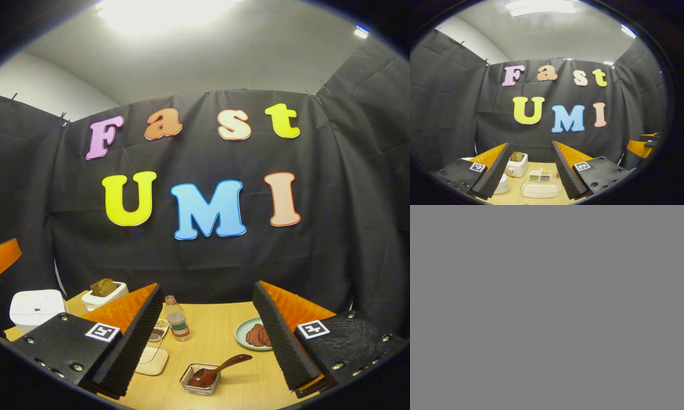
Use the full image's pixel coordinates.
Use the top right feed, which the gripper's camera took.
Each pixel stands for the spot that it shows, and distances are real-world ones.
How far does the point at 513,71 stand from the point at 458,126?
3.554 ft

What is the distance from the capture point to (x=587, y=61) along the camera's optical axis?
1144 millimetres

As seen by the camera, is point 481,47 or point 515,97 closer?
point 515,97

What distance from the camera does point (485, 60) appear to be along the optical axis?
109.8cm

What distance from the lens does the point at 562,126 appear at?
92.3cm

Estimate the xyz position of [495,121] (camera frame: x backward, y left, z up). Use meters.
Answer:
(-0.920, 0.590, -0.256)

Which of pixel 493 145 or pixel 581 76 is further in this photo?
pixel 581 76

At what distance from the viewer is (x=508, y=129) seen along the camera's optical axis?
0.903m

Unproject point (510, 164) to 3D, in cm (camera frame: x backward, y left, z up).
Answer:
(-42.0, 20.8, -46.3)

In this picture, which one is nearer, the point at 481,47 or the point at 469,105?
the point at 469,105

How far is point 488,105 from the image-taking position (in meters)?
0.974

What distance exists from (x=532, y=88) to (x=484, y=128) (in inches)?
32.51

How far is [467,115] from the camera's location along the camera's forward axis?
30.88 inches

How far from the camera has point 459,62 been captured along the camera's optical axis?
2.014 feet

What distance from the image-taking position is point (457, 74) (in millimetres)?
617

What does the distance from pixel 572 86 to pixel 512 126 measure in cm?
86.4

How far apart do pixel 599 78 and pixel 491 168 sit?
1332 millimetres
